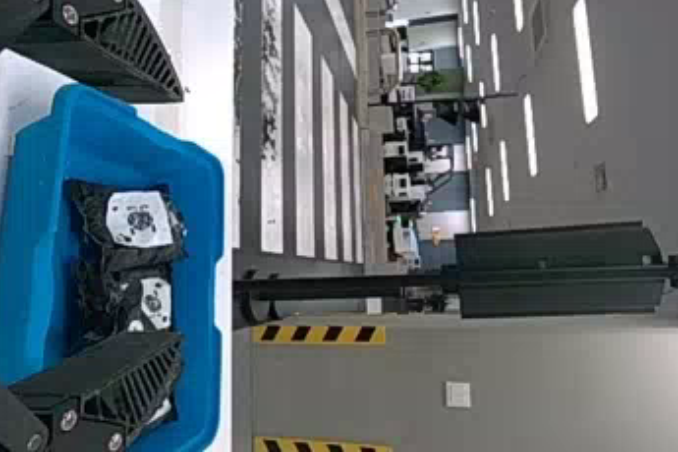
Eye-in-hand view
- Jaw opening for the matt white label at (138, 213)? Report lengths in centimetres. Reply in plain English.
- To grasp the matt white label at (138, 213), the gripper must open about 5.8 cm.
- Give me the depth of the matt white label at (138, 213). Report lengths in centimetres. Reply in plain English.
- Along the camera's viewing axis, the matt white label at (138, 213) is 41.7 cm out.
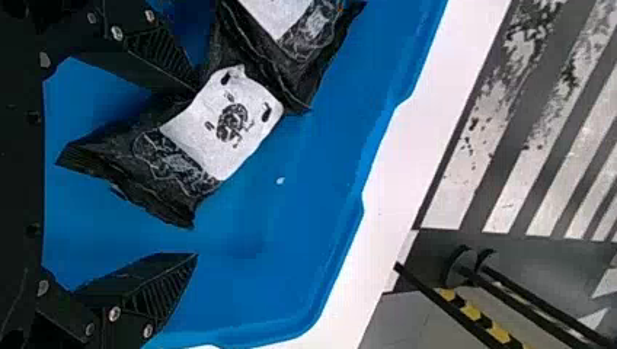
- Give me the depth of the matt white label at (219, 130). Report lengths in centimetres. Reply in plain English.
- Along the camera's viewing axis, the matt white label at (219, 130) is 19.3 cm out.
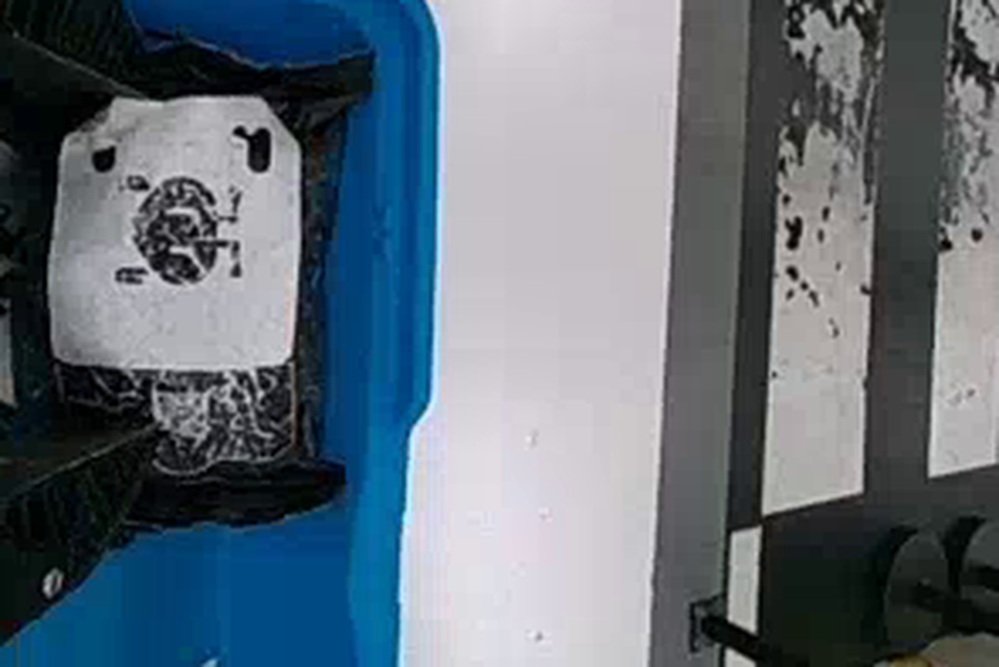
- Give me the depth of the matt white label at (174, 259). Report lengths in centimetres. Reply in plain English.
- Along the camera's viewing axis, the matt white label at (174, 259) is 16.7 cm out.
